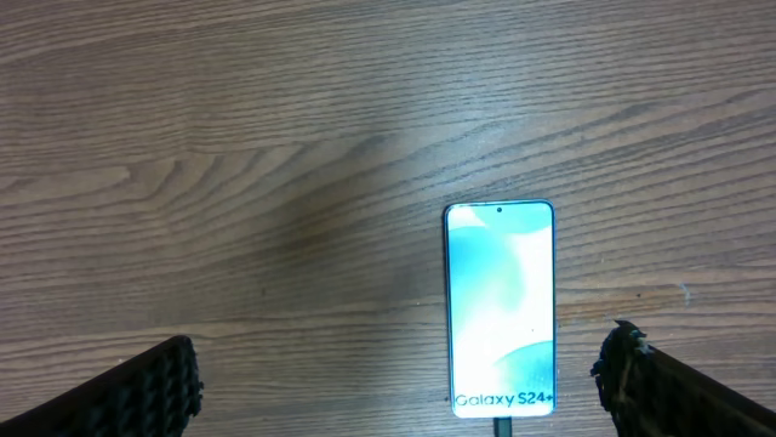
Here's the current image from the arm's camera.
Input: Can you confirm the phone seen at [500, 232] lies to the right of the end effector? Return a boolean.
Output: true
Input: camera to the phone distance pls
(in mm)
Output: 272
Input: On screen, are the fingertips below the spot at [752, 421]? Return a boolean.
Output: false
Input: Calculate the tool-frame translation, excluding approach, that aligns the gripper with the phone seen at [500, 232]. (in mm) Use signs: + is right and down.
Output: 77, 56
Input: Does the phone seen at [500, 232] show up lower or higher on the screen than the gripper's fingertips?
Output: higher
